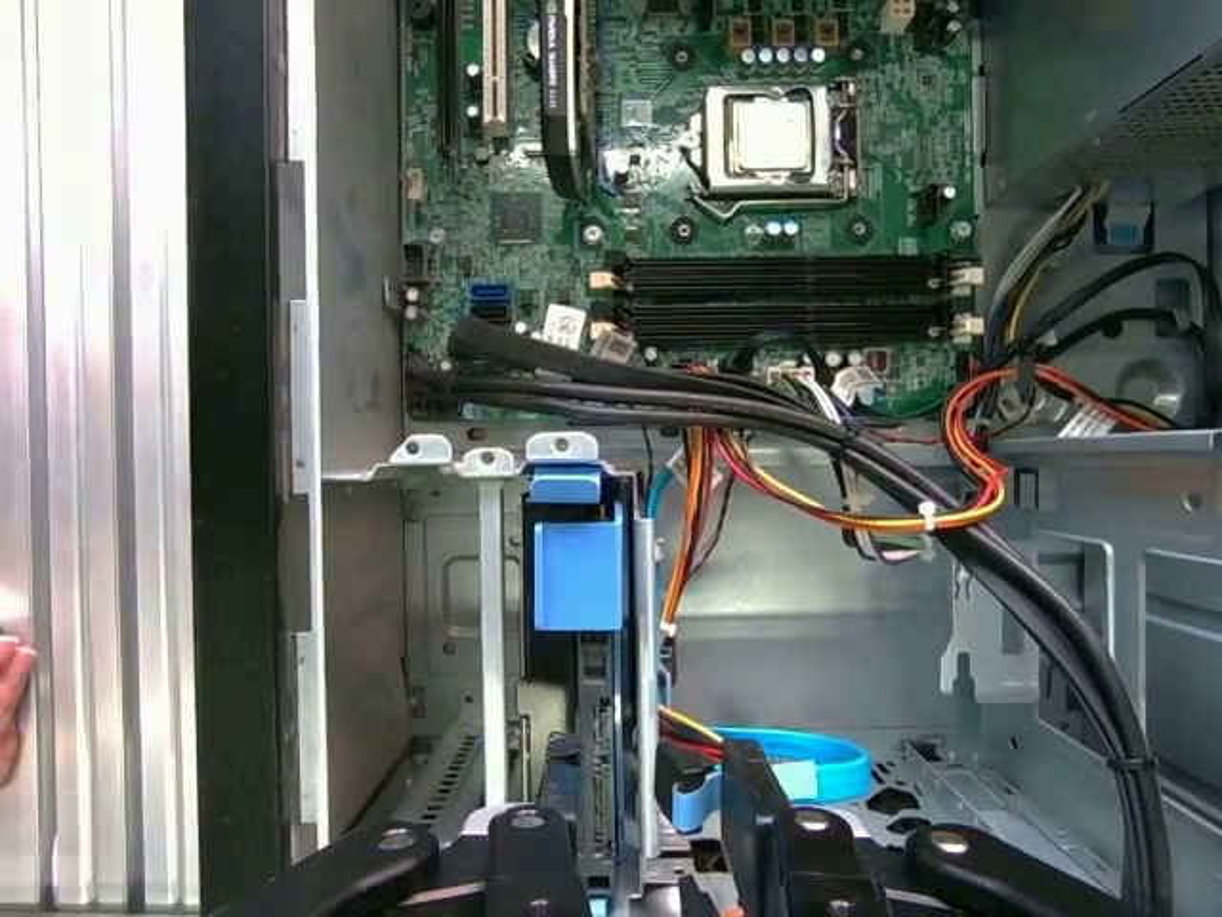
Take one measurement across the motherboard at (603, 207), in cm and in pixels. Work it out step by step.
Physical span: about 24.5 cm
Edge pixels: (403, 207), (974, 207)
Apparent span = 974 - 403 = 571 px
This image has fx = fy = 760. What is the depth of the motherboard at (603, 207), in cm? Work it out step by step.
Depth = focal length * physical span / apparent span = 760 * 24.5 / 571 = 32.6 cm
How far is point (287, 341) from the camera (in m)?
0.171
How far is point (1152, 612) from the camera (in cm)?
28.3
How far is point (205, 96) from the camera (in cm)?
16.5
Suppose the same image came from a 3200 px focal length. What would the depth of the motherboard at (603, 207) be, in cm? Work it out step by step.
Depth = focal length * physical span / apparent span = 3200 * 24.5 / 571 = 137.3 cm
